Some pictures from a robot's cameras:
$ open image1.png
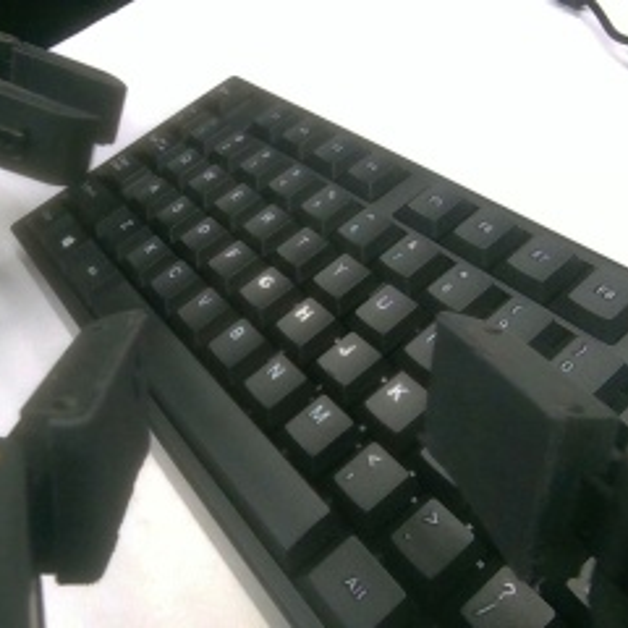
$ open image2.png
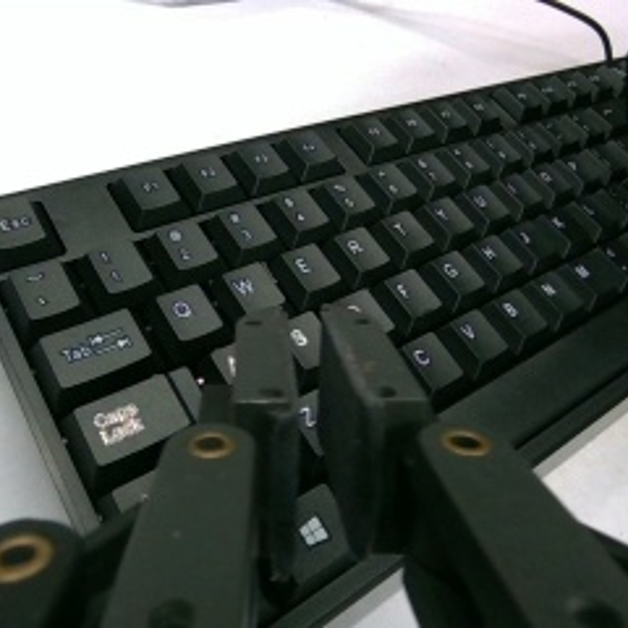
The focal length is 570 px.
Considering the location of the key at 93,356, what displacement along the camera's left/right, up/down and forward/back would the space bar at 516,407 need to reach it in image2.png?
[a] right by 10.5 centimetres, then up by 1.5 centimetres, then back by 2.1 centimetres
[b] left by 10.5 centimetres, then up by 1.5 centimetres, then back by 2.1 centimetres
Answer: b
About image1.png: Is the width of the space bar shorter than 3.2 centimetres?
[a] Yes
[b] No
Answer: a
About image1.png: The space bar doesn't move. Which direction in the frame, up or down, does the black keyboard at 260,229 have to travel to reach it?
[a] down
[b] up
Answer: a
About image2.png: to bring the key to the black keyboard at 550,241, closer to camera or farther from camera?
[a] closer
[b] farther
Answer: b
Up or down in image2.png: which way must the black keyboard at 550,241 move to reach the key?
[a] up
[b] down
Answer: b
